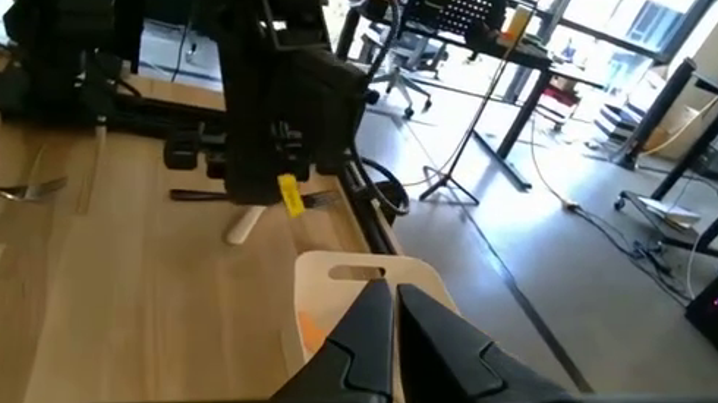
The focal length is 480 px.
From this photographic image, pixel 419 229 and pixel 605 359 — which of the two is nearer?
pixel 605 359

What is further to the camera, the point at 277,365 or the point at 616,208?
the point at 616,208

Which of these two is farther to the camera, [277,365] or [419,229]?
[419,229]

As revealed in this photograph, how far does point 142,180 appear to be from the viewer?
21.29 inches

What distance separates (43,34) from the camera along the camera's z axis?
1.672 feet

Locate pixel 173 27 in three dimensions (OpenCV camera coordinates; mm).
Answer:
(-1257, -1180, 3245)

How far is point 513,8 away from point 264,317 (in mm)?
2545

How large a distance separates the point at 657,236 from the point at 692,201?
0.850 metres

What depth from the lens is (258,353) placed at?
403 mm

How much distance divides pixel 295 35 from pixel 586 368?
199.1cm

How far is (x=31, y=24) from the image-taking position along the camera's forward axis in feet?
1.656

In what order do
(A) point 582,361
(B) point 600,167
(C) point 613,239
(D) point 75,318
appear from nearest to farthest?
(D) point 75,318
(A) point 582,361
(C) point 613,239
(B) point 600,167

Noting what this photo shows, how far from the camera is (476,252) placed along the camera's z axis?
2.360 metres

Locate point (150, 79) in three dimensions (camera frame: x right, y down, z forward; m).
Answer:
(-0.322, -0.187, 0.736)

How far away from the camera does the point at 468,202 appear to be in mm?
2784

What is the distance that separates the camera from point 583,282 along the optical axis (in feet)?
8.119

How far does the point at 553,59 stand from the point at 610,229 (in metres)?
1.188

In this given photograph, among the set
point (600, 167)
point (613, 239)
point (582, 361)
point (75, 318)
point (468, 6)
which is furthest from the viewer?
point (600, 167)

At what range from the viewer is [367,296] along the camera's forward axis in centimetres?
9.2

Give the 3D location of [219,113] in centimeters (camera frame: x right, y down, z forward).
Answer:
(-20.8, -13.0, 70.9)

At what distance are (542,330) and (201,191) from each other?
72.69 inches

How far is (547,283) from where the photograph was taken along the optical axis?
234.2 cm

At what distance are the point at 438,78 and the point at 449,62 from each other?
142 mm
